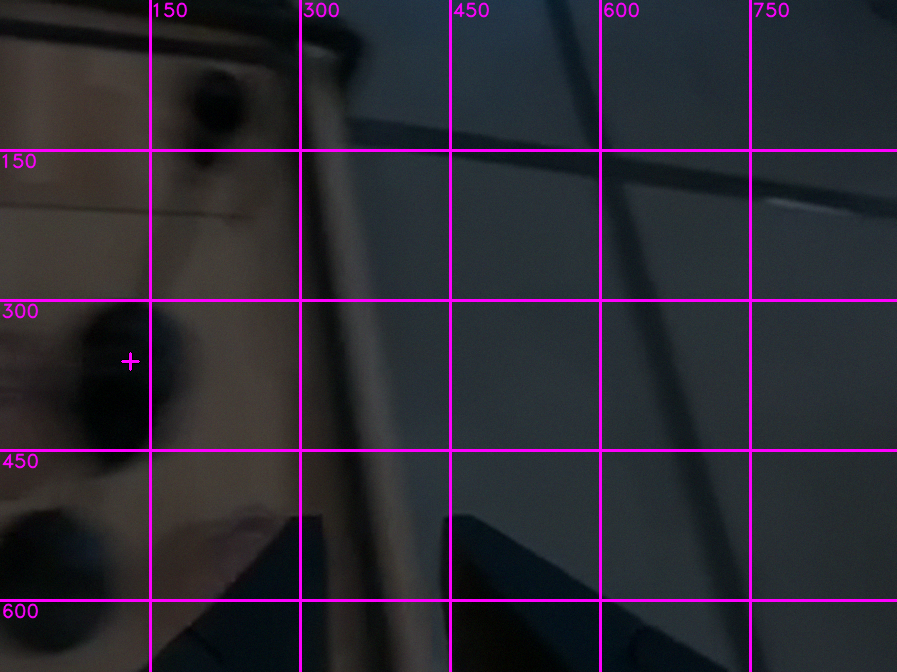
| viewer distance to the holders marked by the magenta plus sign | 454 mm |
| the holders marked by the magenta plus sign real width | 60 mm |
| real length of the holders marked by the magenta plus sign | 90 mm |
